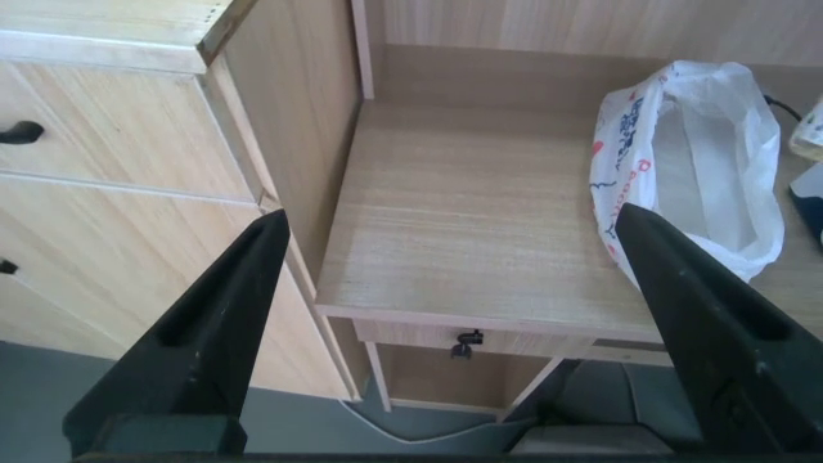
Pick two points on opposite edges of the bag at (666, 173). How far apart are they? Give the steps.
Physical size: about 20.1 cm
Opposite edges: (590, 177), (775, 168)
Size in pixels = sqrt((775 - 590)^2 + (177 - 168)^2) = 185 px
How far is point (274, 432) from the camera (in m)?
1.010
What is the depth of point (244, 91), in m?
0.299
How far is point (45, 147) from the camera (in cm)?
34.1
